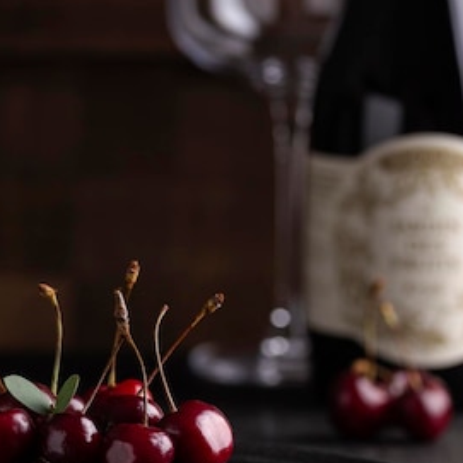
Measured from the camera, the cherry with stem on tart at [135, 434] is 712 millimetres away.
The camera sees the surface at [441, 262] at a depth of 1011 millimetres.
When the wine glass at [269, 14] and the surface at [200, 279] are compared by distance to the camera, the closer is the wine glass at [269, 14].
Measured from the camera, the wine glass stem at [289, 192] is 1158 millimetres away.
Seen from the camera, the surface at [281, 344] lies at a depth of 1132 millimetres.
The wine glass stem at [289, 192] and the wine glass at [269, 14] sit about 91 millimetres from each other.
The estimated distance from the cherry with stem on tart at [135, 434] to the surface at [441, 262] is 322 millimetres.
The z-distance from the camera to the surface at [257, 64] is 1111 millimetres.
